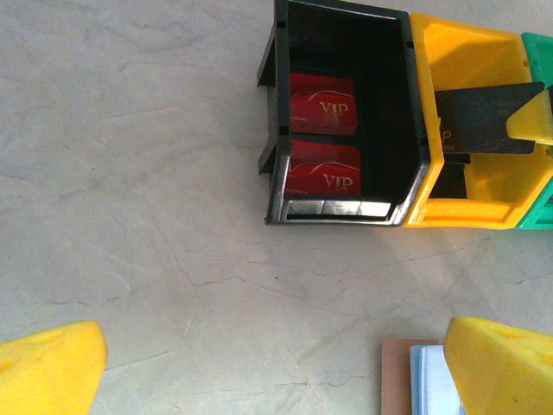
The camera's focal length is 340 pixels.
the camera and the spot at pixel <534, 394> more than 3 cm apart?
yep
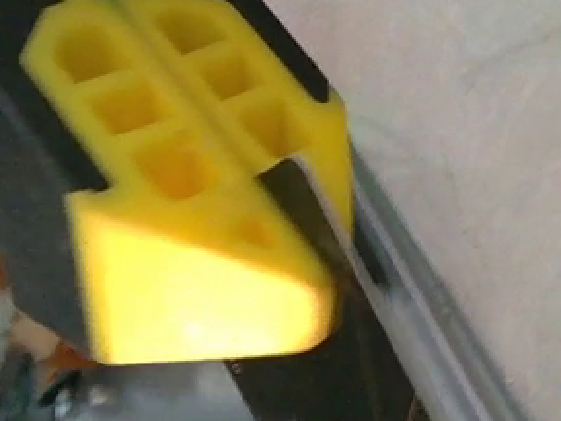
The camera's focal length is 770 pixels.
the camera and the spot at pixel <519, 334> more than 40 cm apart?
nope
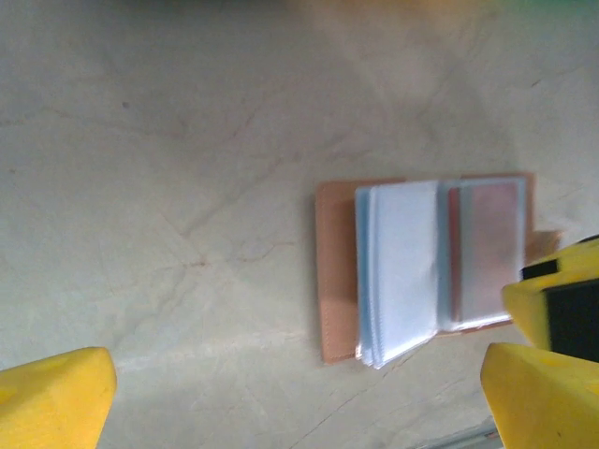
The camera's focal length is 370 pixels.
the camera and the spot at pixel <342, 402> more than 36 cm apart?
nope
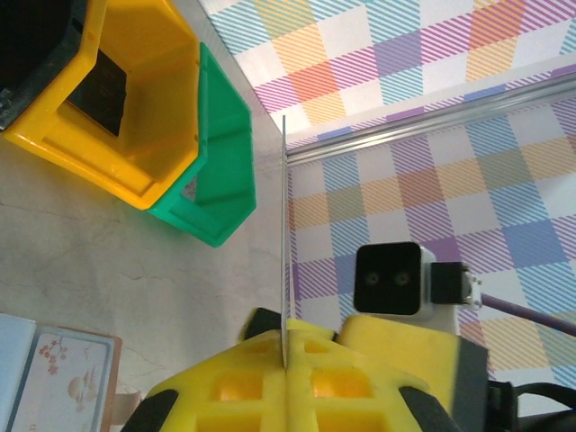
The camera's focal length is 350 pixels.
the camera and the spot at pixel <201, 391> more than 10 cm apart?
nope
